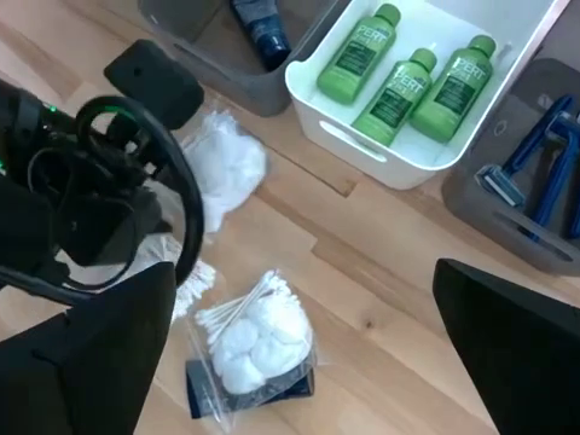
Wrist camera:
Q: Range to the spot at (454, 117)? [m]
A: approx. 0.330 metres
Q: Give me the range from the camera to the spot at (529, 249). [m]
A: approx. 0.300 metres
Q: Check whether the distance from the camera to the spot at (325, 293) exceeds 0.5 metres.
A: no
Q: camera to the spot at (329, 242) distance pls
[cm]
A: approx. 34.2 centimetres
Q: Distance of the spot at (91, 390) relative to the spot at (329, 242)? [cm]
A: approx. 28.4 centimetres
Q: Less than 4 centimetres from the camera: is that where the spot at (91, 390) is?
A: no
